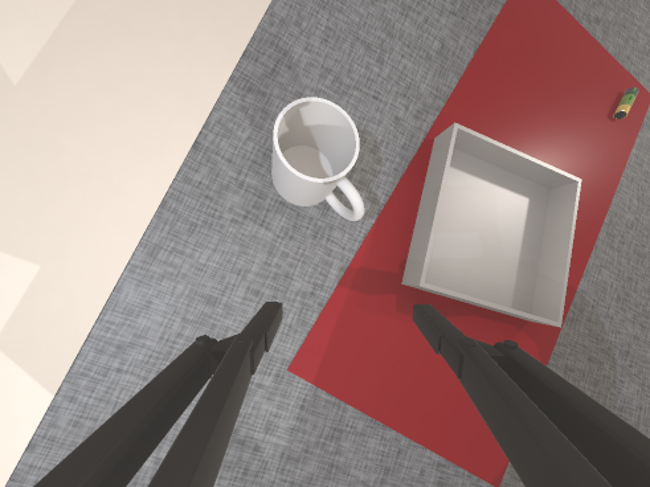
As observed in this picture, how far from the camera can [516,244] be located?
0.322m

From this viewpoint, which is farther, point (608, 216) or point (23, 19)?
point (23, 19)

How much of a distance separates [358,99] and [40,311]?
102.3 cm

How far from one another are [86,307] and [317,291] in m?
0.869

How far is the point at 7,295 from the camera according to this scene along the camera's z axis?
2.413 ft

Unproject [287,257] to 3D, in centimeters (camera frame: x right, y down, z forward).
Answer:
(-3.8, 1.4, 26.4)

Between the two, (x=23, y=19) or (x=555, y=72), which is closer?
(x=555, y=72)

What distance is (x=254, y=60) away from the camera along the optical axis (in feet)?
0.904

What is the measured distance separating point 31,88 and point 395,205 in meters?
1.158

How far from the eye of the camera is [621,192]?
0.376 metres

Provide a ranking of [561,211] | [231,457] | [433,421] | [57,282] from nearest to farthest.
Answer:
[231,457] → [433,421] → [561,211] → [57,282]

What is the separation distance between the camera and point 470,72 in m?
0.334

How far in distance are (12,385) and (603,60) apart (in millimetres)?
1473

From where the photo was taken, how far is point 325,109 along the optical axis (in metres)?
0.210

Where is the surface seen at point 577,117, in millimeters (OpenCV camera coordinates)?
(358, -179, 369)

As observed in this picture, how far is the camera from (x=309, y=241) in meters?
0.270

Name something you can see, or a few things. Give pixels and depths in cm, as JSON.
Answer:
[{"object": "battery", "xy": [626, 103], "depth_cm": 37.5}, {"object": "tray", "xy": [494, 228], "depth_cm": 31.7}, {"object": "mug", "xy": [317, 155], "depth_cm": 27.6}]

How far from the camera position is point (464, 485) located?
0.928 ft
